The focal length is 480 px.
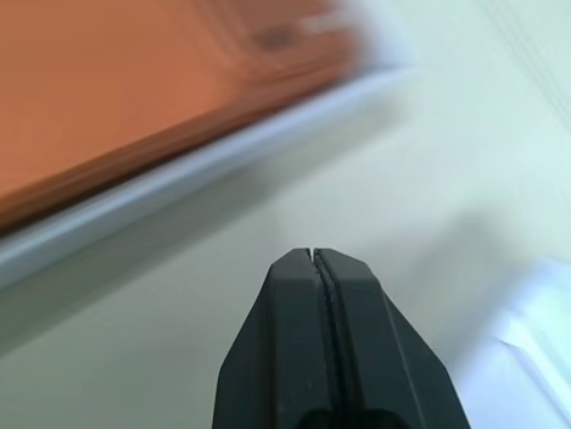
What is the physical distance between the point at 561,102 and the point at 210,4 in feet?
0.567

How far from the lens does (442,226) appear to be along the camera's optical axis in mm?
159

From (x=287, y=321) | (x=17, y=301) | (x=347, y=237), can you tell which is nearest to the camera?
(x=287, y=321)

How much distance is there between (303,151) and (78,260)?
0.071 metres

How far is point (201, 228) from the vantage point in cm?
12.1

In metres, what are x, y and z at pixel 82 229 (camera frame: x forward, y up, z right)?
(0.104, -0.003, -0.045)

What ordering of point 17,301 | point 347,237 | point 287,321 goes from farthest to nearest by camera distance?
point 347,237
point 17,301
point 287,321

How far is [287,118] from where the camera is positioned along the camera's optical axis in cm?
12.9

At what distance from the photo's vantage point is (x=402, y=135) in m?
0.165

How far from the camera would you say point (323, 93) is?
0.135 meters

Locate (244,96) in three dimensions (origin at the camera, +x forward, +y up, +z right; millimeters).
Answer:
(118, 29, -10)

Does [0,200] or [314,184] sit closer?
[0,200]

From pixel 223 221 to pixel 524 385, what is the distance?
0.104m

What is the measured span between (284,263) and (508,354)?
0.329 feet

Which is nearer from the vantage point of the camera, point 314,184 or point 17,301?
point 17,301

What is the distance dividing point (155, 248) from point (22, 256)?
0.029 m

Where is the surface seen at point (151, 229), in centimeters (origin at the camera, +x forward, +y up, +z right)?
(11.5, -0.4, -3.2)

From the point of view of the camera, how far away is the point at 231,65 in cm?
12.1

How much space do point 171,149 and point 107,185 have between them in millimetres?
16

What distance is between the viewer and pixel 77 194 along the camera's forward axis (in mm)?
94

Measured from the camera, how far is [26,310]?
98 mm

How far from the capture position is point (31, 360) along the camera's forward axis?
9.5 cm

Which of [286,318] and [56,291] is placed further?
[56,291]
